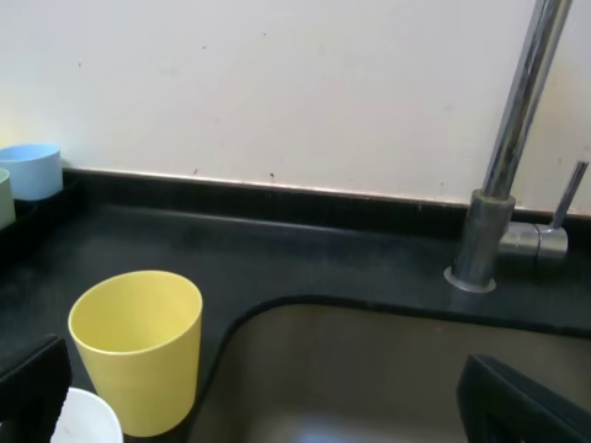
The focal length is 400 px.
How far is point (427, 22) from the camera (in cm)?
41.6
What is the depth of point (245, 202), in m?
0.53
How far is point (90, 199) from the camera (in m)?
0.57
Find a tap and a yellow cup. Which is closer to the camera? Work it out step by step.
Tap: at (494, 235), depth ~ 38.0 cm
Yellow cup: at (136, 314), depth ~ 27.8 cm
Depths: 27.8 < 38.0
Closer: yellow cup
